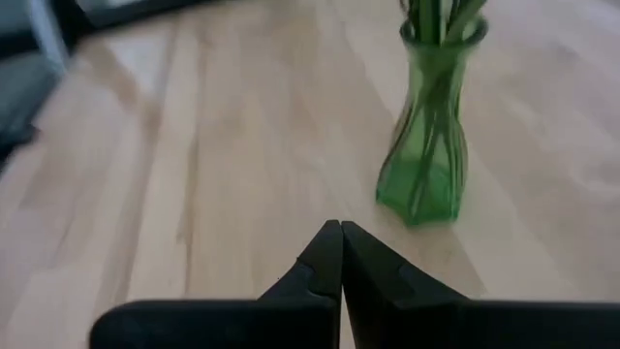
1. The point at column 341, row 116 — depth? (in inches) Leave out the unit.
12
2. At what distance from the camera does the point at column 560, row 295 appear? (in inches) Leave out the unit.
7
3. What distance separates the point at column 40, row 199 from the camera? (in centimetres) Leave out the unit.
30
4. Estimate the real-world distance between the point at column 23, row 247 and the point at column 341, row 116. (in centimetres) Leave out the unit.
31
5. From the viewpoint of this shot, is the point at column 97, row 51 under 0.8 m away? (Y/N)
Y
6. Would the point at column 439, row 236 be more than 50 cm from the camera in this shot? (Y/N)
N
